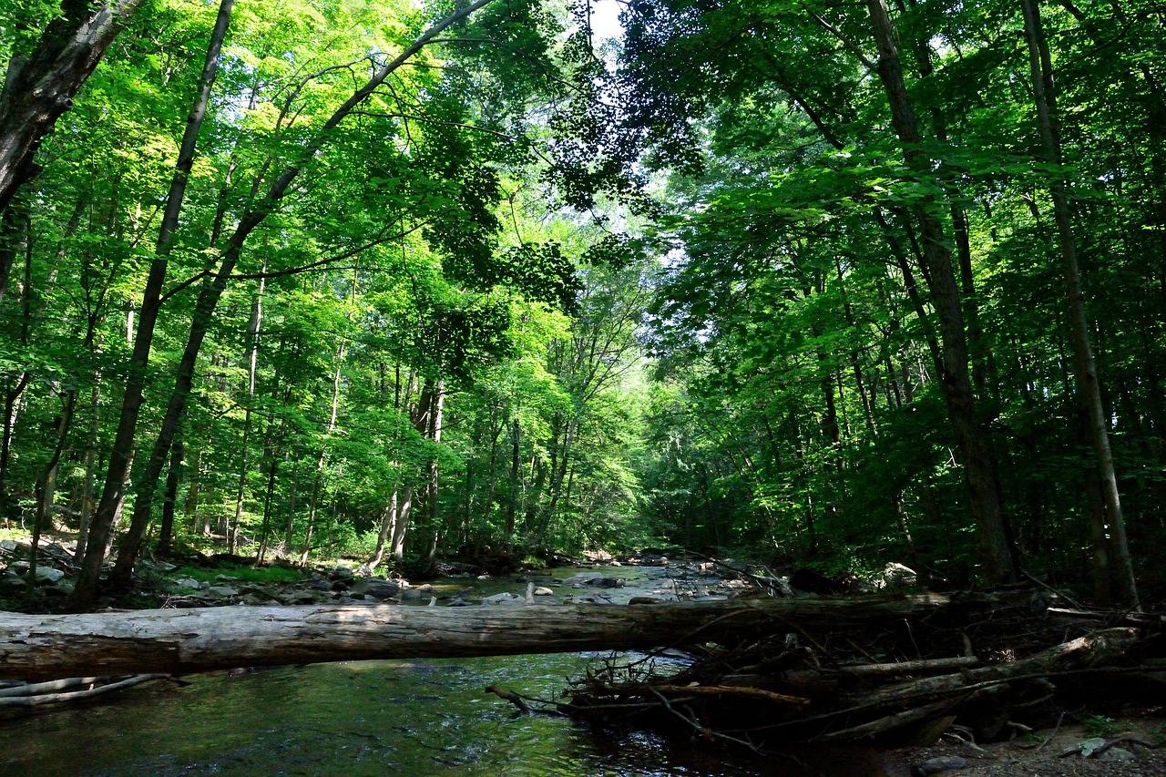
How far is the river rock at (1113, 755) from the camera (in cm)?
350.2
